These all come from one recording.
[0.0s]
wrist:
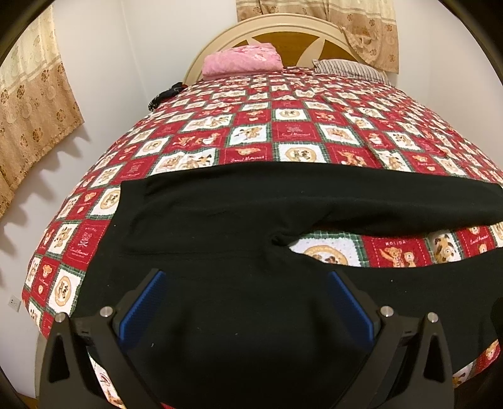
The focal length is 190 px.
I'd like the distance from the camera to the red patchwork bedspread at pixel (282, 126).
~37.1 centimeters

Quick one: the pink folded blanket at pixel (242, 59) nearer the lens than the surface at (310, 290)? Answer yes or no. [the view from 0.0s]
no

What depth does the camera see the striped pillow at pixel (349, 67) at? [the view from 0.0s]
~95.4 centimeters

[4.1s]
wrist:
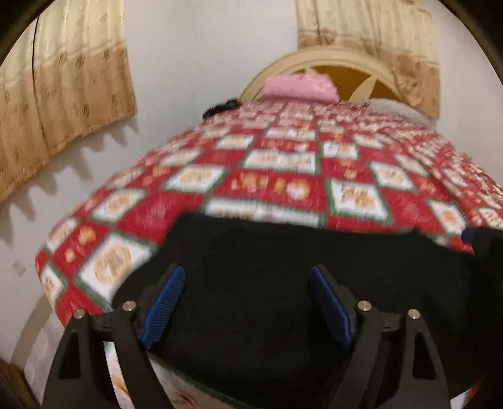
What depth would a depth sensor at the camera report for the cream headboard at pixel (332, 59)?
~112.8 centimeters

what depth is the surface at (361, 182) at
~25.7 centimeters

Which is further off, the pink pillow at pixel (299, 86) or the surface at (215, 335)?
the pink pillow at pixel (299, 86)

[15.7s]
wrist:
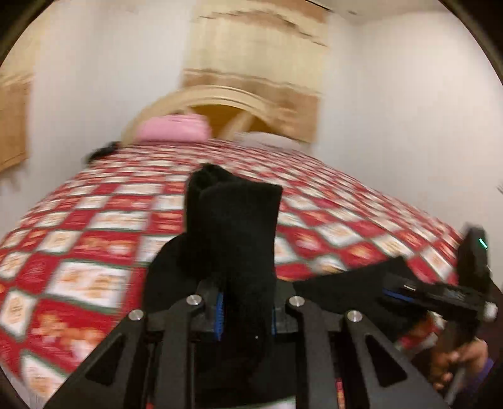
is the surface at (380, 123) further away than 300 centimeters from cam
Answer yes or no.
no

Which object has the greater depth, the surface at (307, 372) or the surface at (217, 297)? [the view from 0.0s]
the surface at (217, 297)

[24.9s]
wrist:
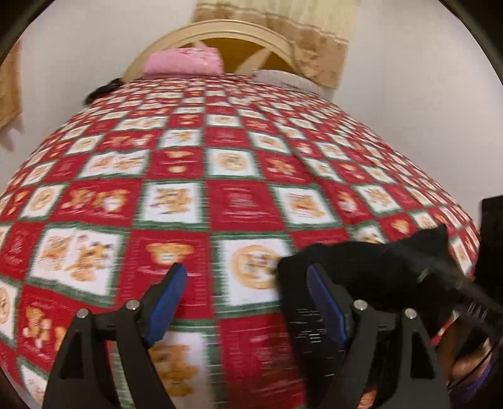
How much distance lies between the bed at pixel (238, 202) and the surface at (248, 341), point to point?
~17.1 centimeters

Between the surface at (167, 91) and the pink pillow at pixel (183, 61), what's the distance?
~53.1 centimeters

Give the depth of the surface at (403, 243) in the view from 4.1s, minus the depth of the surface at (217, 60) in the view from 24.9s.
-91.1 centimeters

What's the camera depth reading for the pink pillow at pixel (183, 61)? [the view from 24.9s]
~94.0 centimeters

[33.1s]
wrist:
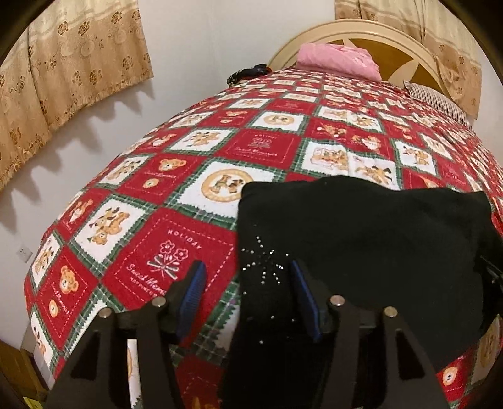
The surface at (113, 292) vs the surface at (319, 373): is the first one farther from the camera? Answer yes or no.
yes

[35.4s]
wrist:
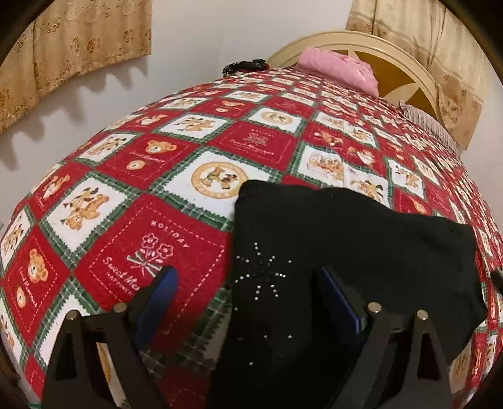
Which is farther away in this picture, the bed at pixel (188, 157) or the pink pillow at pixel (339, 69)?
the pink pillow

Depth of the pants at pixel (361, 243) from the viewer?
~11.2 centimeters

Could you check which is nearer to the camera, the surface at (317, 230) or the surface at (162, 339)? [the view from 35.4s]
the surface at (162, 339)

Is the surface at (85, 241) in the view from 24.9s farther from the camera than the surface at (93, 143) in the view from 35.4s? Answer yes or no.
no

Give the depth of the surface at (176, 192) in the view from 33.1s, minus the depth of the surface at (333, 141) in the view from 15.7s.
-178.5 centimeters

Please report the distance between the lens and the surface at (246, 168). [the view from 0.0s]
~26.4 centimeters

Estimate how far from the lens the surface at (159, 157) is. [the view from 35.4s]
~18.9 centimeters

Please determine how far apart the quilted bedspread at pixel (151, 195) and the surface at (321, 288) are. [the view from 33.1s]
~18.8 centimeters

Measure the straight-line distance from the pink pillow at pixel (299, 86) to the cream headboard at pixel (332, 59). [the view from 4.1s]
~55.7 centimeters

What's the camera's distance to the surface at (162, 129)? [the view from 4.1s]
~142.5 centimeters

